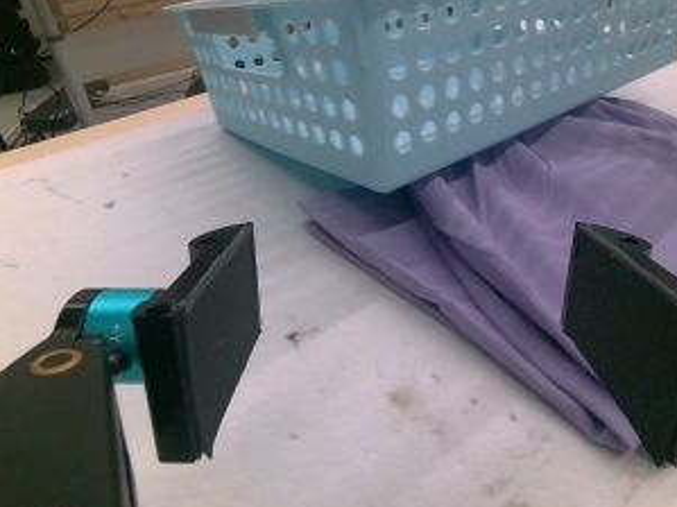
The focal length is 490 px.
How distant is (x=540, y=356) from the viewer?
180 mm

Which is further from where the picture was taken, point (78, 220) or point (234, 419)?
point (78, 220)

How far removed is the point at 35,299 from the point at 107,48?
5.470 ft

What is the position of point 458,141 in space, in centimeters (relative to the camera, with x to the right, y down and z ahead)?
(5.9, -5.5, 23.7)

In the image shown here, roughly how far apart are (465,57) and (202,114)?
23.8 centimetres

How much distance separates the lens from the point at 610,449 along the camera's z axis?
0.16 metres

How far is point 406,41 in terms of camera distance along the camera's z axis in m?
0.20

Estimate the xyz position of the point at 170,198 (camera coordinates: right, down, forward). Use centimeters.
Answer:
(-9.9, -3.3, 29.7)

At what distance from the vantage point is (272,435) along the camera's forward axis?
17.1cm

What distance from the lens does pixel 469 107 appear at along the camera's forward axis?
0.766 feet

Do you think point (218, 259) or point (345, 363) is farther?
point (345, 363)

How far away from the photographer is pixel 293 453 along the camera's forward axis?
166 millimetres

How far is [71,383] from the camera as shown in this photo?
0.205ft

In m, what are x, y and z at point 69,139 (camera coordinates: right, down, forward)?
(-0.196, -0.084, 0.370)

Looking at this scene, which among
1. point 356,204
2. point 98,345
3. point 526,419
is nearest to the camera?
point 98,345

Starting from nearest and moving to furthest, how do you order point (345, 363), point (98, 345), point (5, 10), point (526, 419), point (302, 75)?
point (98, 345), point (526, 419), point (345, 363), point (302, 75), point (5, 10)

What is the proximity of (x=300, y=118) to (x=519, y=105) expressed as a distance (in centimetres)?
11.6

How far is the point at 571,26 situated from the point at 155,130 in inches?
11.35

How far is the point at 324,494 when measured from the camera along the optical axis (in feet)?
0.51

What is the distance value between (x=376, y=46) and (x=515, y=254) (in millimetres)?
108

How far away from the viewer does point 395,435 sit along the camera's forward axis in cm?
16.8

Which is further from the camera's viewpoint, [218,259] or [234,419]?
[234,419]

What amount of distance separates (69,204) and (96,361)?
0.27 metres
